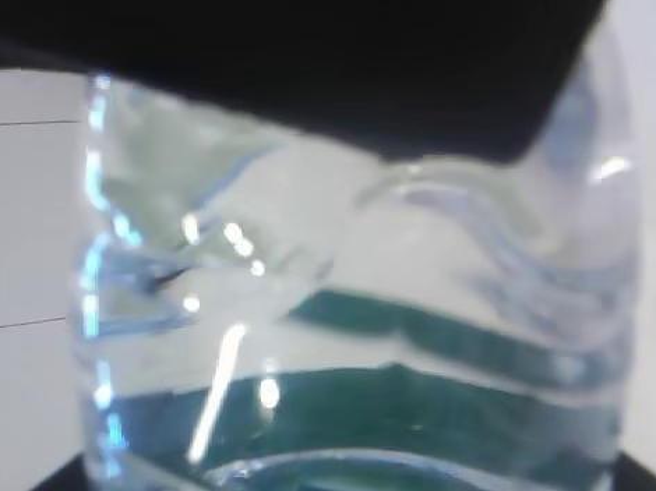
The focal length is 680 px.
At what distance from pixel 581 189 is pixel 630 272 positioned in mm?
53

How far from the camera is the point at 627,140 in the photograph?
355 mm

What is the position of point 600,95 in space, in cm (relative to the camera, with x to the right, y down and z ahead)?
(14.6, -8.0, 36.5)

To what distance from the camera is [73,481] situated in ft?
0.271

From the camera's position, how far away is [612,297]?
1.245 feet

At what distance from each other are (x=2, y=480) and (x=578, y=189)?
0.818 metres

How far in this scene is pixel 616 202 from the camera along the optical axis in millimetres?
367

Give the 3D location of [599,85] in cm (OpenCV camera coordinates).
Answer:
(14.5, -8.5, 36.5)

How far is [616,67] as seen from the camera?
0.354 m

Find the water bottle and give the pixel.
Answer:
[362,387]

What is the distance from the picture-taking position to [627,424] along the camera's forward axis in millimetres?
385

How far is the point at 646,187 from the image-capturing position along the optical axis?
0.349 m

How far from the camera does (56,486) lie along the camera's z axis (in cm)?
8.1
